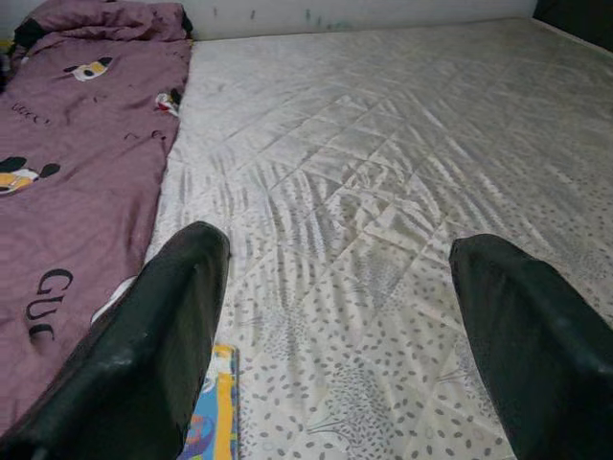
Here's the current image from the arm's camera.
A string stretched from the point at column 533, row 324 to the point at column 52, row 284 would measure 23.6 inches.
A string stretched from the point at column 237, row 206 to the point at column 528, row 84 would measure 34.6 inches.
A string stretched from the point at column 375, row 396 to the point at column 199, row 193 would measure 17.9 inches.
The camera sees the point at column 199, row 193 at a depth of 27.6 inches.
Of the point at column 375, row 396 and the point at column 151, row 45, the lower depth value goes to the point at column 375, row 396.
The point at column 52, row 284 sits 20.6 inches from the camera.
